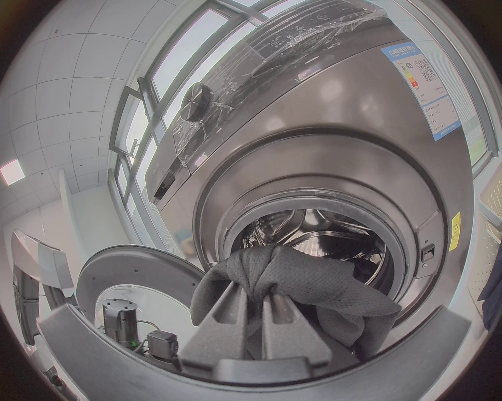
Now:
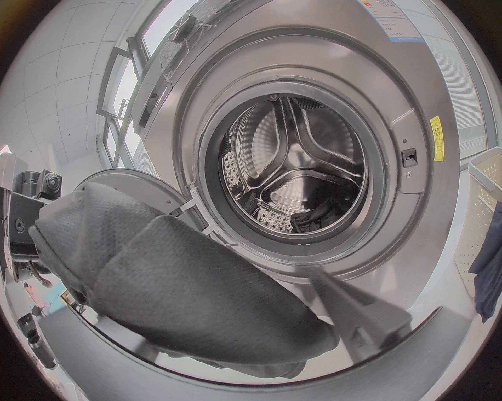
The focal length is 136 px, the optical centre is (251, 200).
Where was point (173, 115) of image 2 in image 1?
[193, 202]
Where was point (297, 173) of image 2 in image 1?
[315, 233]
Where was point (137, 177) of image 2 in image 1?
[159, 259]
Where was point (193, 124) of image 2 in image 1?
[216, 215]
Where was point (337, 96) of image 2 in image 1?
[373, 214]
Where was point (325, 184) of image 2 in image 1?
[342, 240]
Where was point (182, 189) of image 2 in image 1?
[204, 266]
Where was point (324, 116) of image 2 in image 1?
hidden
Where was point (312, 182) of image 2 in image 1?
[328, 239]
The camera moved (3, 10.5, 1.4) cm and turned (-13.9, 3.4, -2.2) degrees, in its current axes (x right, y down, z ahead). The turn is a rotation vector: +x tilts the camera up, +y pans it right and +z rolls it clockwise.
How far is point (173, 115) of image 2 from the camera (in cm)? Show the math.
Match in image 1: (193, 202)
Lens distortion: too large to triangulate
Depth by eye ≈ 20.9 cm
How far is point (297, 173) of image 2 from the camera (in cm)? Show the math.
Match in image 1: (315, 233)
Lens distortion: too large to triangulate
Depth by eye ≈ 45.3 cm
